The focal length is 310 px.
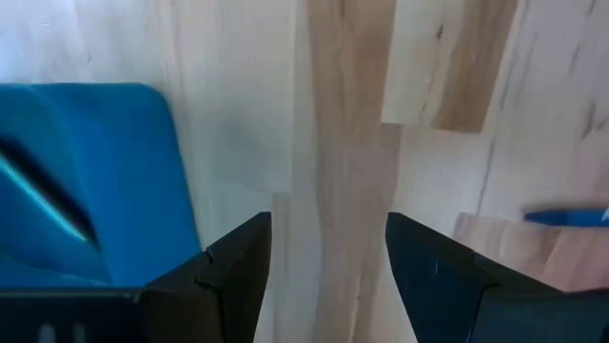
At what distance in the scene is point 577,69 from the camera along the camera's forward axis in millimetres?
115

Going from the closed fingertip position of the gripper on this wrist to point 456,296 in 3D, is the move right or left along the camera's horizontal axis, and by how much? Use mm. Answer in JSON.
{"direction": "right", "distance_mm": 23}

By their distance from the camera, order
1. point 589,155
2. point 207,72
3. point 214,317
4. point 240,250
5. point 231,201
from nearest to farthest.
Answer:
1. point 214,317
2. point 240,250
3. point 589,155
4. point 207,72
5. point 231,201

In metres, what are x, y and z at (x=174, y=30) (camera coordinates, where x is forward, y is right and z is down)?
(0.160, -0.069, -0.075)

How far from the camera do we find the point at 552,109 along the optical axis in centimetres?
12.2

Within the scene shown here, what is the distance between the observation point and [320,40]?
14.0 centimetres

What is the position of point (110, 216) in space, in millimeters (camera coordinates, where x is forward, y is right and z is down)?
(145, -93, 20)

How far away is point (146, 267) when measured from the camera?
0.550ft

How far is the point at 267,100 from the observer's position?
0.519 feet

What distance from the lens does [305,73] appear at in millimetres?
147

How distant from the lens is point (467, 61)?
12.5 centimetres

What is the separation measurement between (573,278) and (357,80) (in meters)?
0.138

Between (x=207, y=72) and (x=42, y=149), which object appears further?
(x=42, y=149)

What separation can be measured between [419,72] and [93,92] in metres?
0.149

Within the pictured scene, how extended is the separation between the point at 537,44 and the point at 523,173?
0.053 metres

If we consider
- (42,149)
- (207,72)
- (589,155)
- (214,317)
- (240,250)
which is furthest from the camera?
(42,149)

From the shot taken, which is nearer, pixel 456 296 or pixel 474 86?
pixel 456 296

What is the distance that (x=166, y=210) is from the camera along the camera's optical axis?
179mm

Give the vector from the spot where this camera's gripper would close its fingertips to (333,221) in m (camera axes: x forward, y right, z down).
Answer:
(0.063, 0.005, 0.007)

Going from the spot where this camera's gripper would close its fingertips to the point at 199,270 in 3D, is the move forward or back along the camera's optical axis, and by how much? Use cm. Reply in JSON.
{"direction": "back", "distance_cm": 4.5}

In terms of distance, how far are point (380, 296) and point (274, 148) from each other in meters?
0.107

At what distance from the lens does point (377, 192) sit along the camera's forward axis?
158 millimetres

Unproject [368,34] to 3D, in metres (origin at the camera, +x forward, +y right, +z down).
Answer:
(0.133, 0.027, -0.060)

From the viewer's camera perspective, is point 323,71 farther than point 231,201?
No

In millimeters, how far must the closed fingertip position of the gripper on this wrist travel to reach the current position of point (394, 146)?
59

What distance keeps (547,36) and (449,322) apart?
112mm

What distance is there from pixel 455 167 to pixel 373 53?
64mm
